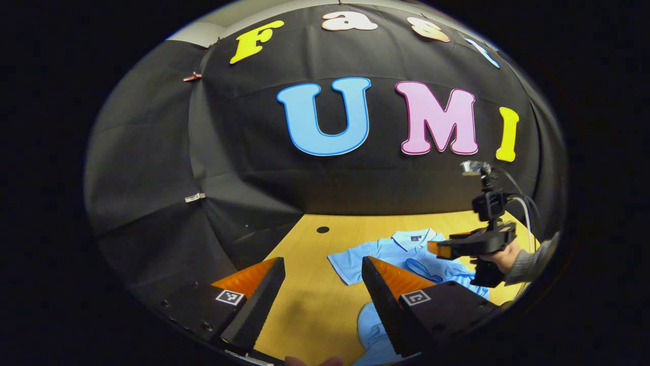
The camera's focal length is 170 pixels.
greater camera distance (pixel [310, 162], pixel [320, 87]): Pixel [310, 162].
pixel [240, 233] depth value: 68 cm.
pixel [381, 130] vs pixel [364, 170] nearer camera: Pixel [381, 130].
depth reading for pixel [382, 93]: 45 cm.
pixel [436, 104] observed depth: 41 cm.
